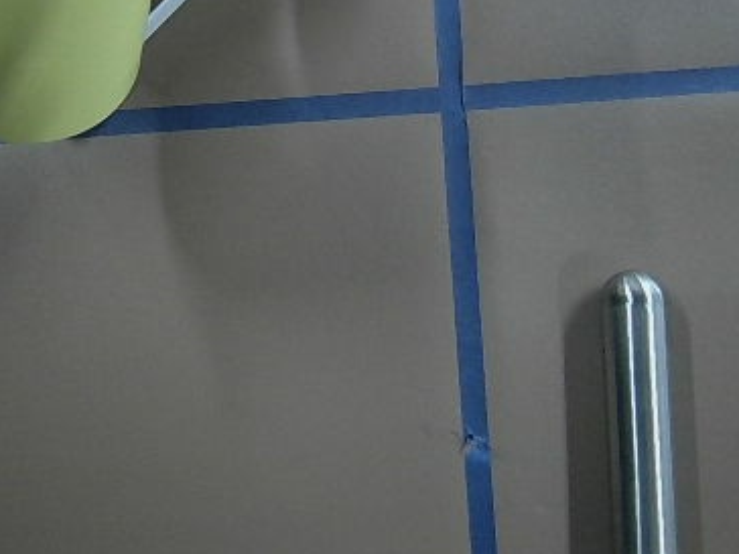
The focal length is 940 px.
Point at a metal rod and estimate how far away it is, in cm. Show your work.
Pixel: (634, 299)
Opposite edges: (620, 493), (672, 490)
Size in pixels = √((672 − 620)² + (493 − 490)²) = 52 px
Actual size ≈ 1.9 cm
Distance = focal length × actual size / size in pixels = 940 × 1.9 / 52 = 34.3 cm
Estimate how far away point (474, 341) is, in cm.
36.3
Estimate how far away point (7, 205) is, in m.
0.369
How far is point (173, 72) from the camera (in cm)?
36.8
